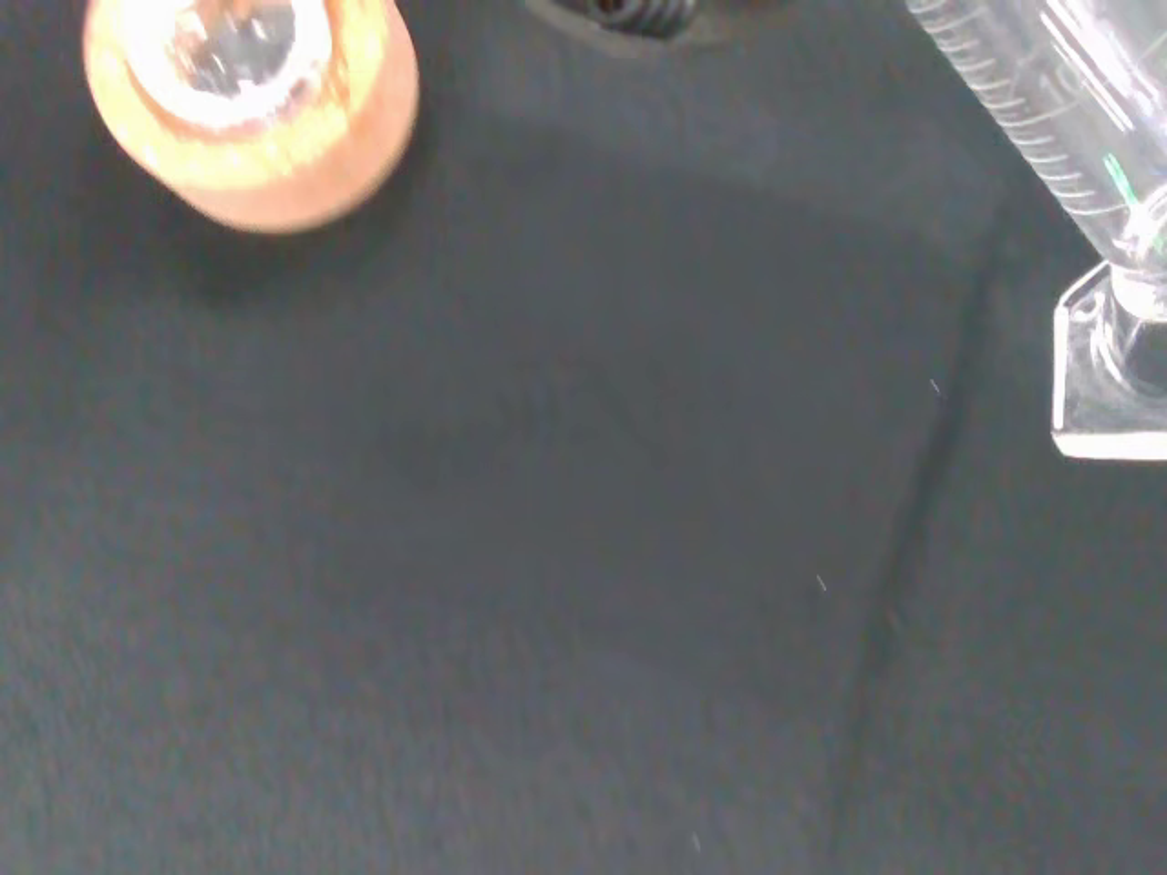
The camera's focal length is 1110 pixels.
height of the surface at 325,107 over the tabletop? Its height is 3.0 cm.
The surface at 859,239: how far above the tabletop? It's 0.0 cm up.
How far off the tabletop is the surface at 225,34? It's 3.6 cm up.
